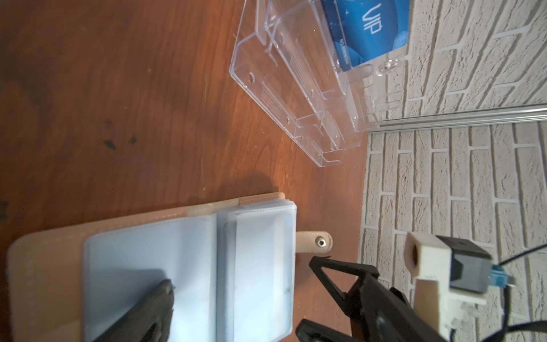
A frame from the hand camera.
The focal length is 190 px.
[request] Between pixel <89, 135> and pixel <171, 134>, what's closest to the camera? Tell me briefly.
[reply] It's pixel <89, 135>.
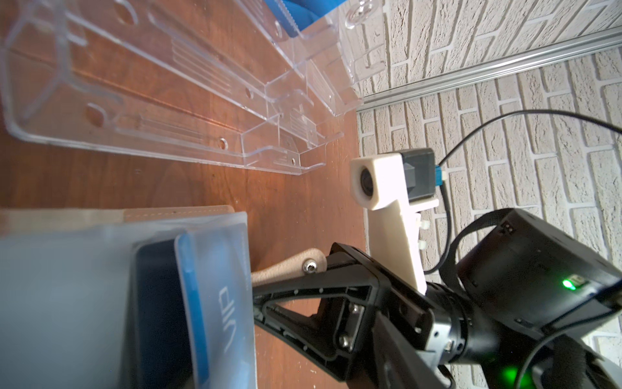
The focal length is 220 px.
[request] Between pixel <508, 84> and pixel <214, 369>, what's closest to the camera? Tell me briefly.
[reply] It's pixel <214, 369>.
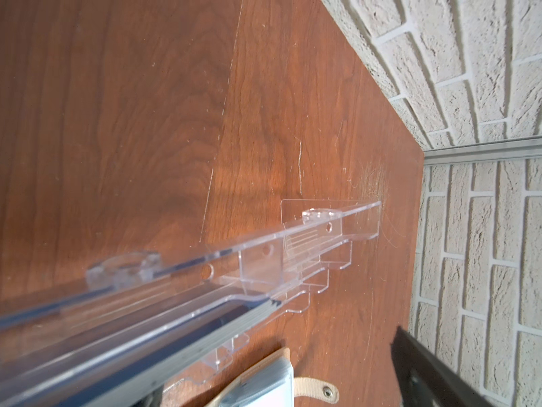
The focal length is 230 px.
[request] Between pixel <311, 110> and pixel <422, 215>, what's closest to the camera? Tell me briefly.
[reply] It's pixel <311, 110>.
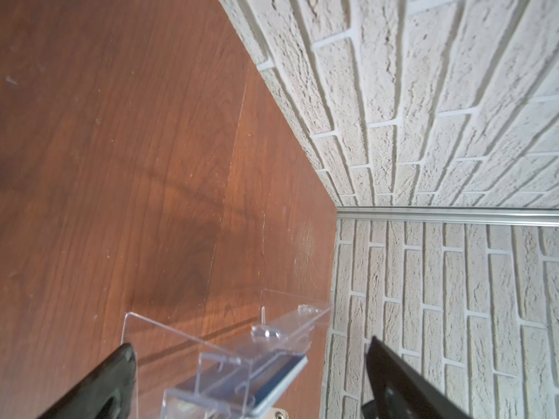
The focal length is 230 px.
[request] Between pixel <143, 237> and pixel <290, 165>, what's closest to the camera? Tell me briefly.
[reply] It's pixel <143, 237>.
